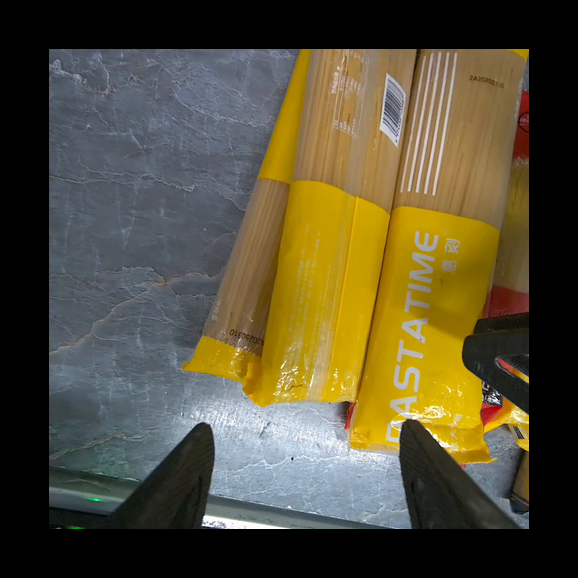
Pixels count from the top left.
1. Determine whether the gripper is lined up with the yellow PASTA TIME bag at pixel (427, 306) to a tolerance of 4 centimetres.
no
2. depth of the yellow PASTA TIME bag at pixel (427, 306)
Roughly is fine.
18 centimetres
